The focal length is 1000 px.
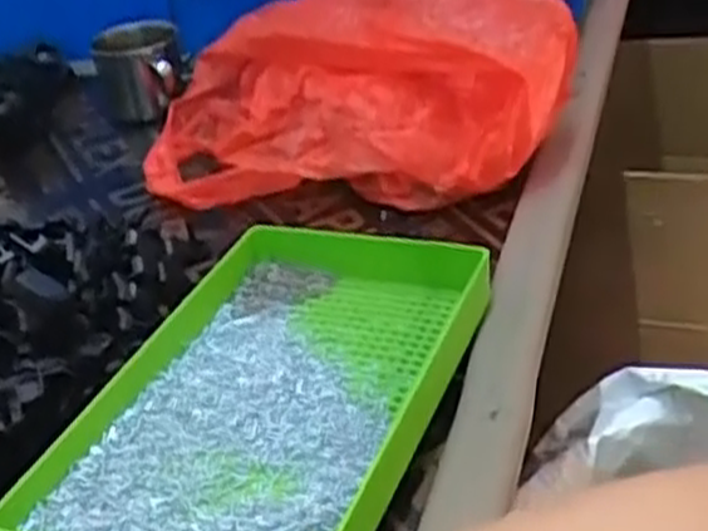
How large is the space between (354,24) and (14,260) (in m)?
0.272

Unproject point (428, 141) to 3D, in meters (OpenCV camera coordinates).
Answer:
(0.048, -0.080, 0.643)

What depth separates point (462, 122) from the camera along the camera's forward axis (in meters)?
0.642

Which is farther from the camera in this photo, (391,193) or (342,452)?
(391,193)

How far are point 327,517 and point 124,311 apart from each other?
20.8 centimetres

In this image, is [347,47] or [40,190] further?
[40,190]

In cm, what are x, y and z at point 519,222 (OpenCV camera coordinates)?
(9.4, -2.4, 57.2)

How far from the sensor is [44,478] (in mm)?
447

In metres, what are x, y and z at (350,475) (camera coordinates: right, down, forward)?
(-0.001, 0.091, 0.437)

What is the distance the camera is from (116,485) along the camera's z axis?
1.489 ft

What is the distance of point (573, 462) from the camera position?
65.2 cm

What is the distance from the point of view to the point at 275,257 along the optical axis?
58.8 cm

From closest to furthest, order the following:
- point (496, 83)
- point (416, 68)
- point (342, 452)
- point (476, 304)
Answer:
1. point (342, 452)
2. point (476, 304)
3. point (496, 83)
4. point (416, 68)

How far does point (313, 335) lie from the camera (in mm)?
531

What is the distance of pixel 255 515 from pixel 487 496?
106mm

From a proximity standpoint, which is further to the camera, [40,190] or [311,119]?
[40,190]

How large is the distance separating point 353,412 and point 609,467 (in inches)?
10.50

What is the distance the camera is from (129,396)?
49.4 cm

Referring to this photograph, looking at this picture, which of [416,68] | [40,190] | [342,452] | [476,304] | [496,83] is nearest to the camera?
[342,452]

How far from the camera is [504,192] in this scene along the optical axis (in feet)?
2.104

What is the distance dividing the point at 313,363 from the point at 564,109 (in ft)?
0.825

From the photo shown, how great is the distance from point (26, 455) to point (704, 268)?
2.042ft

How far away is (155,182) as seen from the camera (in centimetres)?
70.5
